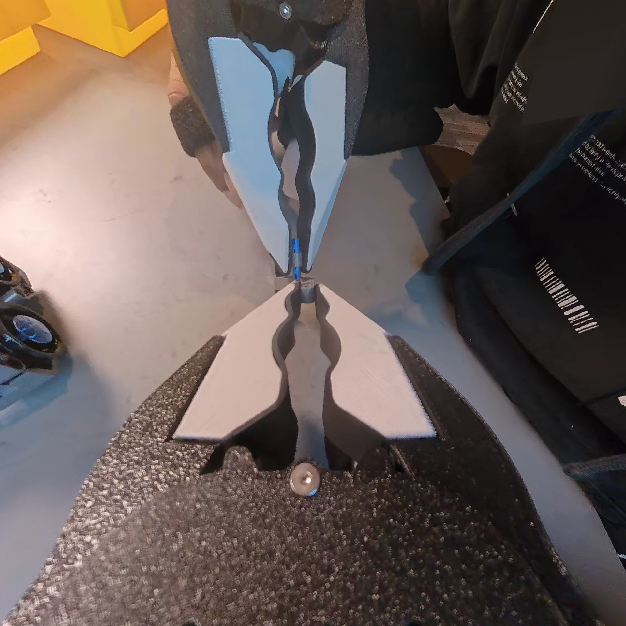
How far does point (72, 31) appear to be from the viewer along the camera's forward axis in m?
0.24

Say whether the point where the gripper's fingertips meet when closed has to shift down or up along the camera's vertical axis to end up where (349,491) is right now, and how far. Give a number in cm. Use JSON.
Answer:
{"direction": "down", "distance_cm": 4.9}

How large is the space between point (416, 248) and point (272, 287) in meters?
0.14

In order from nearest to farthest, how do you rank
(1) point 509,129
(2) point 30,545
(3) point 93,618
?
1. (3) point 93,618
2. (2) point 30,545
3. (1) point 509,129

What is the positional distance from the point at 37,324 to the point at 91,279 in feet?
0.15

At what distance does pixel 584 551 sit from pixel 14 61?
534 millimetres

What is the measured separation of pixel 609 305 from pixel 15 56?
0.45 meters

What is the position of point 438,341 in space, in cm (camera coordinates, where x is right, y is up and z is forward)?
(9.6, -2.1, 20.0)

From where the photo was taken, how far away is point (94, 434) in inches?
5.07

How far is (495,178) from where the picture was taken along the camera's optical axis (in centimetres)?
19.8

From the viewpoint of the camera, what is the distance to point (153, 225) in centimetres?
18.4

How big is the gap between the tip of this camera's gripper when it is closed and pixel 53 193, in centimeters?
18.8

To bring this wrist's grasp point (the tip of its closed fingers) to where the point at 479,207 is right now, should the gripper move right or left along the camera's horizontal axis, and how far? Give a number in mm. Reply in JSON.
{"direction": "right", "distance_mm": 130}

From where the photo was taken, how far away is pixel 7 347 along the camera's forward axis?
105 mm

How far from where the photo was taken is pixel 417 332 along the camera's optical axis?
199 mm

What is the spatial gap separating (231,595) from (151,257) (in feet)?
0.60

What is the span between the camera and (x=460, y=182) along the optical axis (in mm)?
236

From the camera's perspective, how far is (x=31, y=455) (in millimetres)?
120

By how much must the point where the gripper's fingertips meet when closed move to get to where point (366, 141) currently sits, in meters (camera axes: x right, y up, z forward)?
(0.054, 0.159, 0.114)

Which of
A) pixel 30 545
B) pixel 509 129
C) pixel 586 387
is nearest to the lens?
pixel 30 545

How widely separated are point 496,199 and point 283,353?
200 millimetres

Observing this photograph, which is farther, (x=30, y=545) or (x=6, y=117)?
(x=6, y=117)

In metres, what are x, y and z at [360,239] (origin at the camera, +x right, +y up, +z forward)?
(0.040, 0.063, 0.225)

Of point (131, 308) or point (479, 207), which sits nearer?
point (131, 308)

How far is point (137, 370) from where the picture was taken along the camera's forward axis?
0.14 meters

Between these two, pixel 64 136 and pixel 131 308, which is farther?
pixel 64 136

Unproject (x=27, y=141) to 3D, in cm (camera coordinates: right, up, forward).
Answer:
(-20.4, 12.3, 18.8)
